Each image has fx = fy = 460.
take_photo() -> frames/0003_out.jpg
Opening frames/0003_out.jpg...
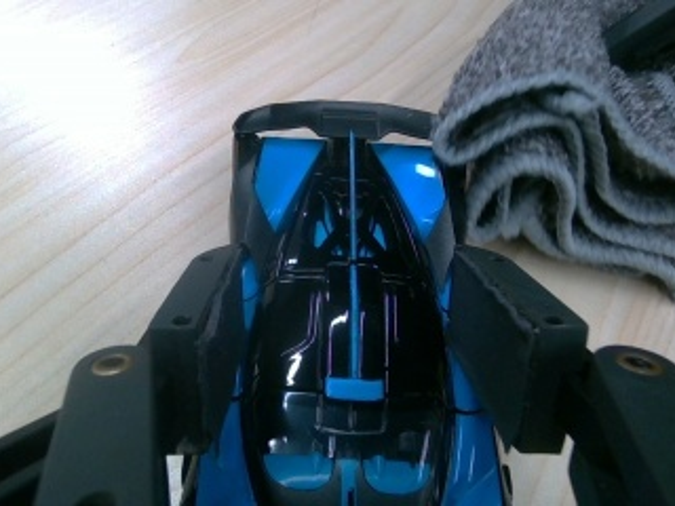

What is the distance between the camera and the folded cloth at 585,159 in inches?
5.6 inches.
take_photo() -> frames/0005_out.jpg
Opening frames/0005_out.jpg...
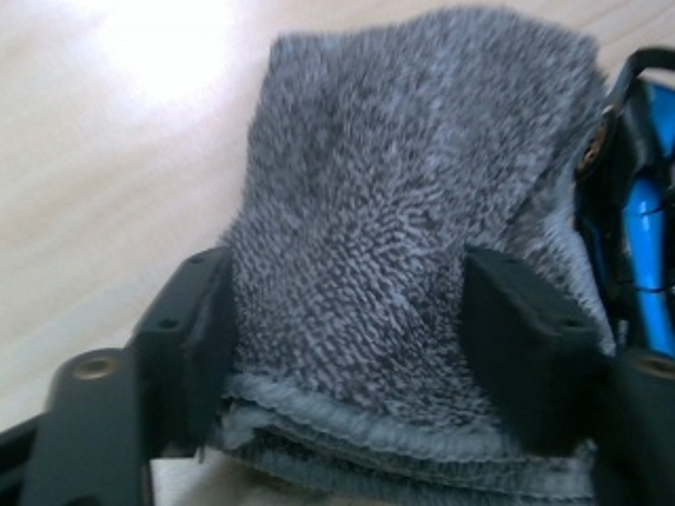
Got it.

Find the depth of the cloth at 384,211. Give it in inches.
4.0 inches.
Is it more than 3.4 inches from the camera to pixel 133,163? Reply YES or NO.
YES.
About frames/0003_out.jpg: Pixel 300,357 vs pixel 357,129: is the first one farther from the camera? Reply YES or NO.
NO.
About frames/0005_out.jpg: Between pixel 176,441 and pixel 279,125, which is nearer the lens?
Pixel 176,441.
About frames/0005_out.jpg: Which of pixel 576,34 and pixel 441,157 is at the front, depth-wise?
Pixel 441,157.
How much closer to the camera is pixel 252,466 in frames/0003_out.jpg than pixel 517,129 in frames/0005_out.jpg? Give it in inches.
1.6 inches.
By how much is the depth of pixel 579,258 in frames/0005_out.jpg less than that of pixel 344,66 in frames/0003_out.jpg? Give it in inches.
4.0 inches.
